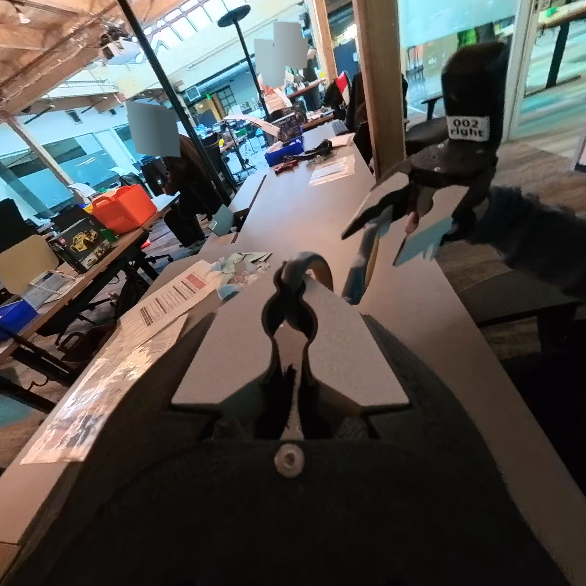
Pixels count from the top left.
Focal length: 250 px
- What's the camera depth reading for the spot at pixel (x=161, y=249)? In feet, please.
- Roughly 12.5 ft from the viewpoint.
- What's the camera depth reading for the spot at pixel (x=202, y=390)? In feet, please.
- Roughly 0.2 ft from the viewpoint.
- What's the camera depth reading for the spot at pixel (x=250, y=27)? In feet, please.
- Roughly 16.1 ft from the viewpoint.
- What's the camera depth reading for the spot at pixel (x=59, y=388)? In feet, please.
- Roughly 6.6 ft from the viewpoint.
